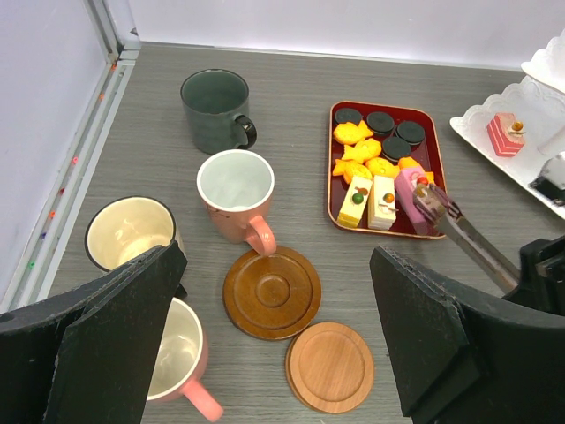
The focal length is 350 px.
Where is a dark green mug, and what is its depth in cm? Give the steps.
Location: (214, 94)
Endpoints: (186, 116), (248, 105)
Span in pixels = sqrt((248 - 186)^2 + (116 - 105)^2) = 63 px
Physical span: about 8.4 cm
Distance = focal length * physical span / span in pixels = 350 * 8.4 / 63 = 46.7 cm
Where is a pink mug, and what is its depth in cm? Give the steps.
Location: (234, 178)
Endpoints: (234, 149), (237, 242)
Span in pixels = sqrt((237 - 234)^2 + (242 - 149)^2) = 93 px
Physical span: about 11.0 cm
Distance = focal length * physical span / span in pixels = 350 * 11.0 / 93 = 41.4 cm
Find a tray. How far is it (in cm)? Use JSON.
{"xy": [426, 154], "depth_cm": 53.5}
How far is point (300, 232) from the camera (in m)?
0.45
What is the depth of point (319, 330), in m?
0.38
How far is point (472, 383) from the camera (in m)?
0.07
